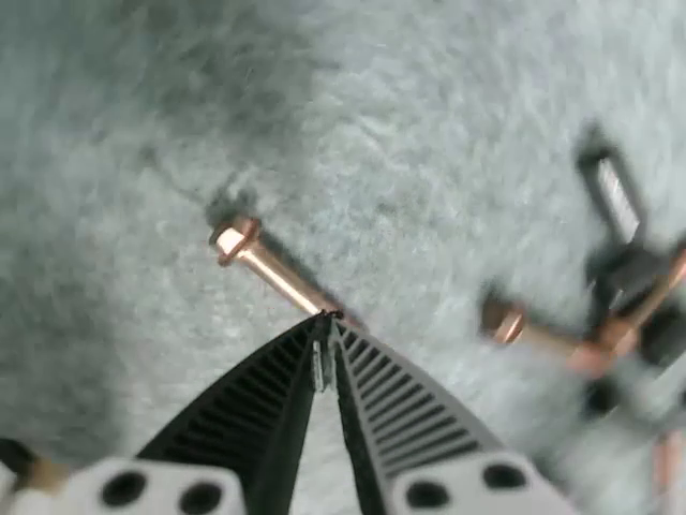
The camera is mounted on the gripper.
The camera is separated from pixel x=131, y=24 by 15.3 cm.
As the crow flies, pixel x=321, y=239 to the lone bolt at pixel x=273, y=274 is 2.4 cm.
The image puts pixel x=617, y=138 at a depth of 21.3 cm.
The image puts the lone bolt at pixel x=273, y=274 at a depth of 16.9 cm.
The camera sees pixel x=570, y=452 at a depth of 23.5 cm.
